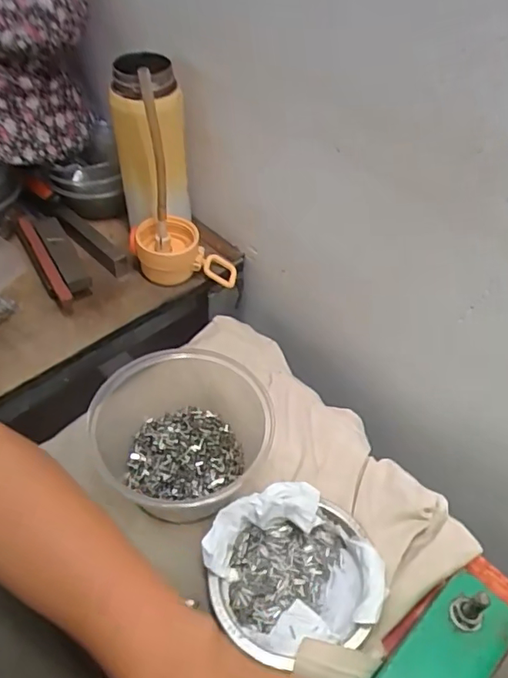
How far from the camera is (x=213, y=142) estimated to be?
1.919 ft

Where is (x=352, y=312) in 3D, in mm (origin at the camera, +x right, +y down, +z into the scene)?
(96, -26, 516)

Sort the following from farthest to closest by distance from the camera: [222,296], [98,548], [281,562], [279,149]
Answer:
[222,296] > [279,149] > [281,562] > [98,548]

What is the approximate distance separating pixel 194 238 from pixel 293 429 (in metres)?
0.225

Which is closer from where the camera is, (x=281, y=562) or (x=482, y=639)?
(x=482, y=639)

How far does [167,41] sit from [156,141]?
0.106 m

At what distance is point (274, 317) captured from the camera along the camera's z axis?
23.98 inches

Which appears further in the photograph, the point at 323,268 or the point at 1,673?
the point at 323,268

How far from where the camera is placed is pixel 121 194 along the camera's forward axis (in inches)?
23.07

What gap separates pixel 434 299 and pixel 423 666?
0.268 m

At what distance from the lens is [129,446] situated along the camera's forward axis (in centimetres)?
46.5

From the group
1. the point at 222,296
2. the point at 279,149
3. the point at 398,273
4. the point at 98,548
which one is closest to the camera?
the point at 98,548

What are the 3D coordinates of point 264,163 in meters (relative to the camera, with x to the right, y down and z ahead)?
(0.011, -0.179, 0.542)

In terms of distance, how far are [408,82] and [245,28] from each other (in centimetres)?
13.0

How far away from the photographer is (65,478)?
33.3 cm

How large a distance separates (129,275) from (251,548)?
310 millimetres

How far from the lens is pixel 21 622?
36.9 centimetres

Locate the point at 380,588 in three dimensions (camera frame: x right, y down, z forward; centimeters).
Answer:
(9.1, 17.8, 37.9)

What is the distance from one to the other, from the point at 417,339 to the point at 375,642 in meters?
0.245

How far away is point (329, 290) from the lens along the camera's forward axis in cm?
52.9

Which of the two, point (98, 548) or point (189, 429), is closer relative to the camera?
point (98, 548)

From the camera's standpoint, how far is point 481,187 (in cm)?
35.7

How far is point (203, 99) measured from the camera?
1.758ft
